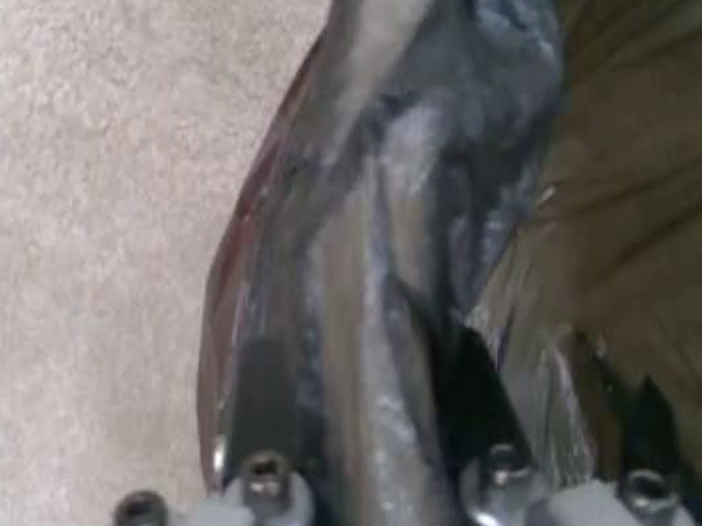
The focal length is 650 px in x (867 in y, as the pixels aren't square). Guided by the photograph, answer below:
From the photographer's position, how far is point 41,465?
11.23 inches

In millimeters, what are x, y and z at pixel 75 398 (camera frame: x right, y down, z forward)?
(-131, 48, 295)

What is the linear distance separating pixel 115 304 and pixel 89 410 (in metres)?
0.040

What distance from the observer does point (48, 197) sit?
12.12 inches

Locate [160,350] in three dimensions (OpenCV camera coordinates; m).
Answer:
(-0.094, 0.033, 0.311)

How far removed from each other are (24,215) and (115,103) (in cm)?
6.2

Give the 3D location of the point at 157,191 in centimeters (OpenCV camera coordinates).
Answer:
(-9.9, -2.7, 32.5)

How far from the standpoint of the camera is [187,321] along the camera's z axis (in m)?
0.318

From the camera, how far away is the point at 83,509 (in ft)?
0.942

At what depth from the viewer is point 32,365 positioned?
0.292 metres

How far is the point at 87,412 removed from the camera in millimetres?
296

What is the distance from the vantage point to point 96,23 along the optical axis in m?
0.330

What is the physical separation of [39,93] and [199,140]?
81 millimetres

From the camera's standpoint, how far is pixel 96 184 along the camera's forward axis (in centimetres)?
31.6

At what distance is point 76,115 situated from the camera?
31.9 cm

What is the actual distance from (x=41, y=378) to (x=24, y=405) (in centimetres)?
1.2

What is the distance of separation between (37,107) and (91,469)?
0.138 metres
